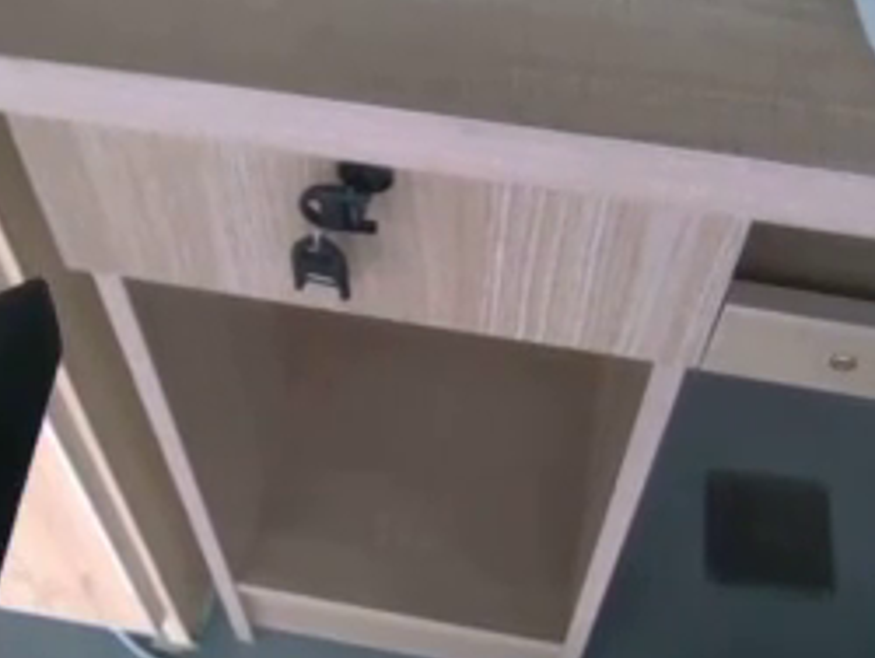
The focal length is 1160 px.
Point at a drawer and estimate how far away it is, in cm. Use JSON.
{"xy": [519, 264], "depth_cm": 47.9}
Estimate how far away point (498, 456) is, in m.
0.993
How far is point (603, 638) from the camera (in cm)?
104.0
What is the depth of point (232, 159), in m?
0.455
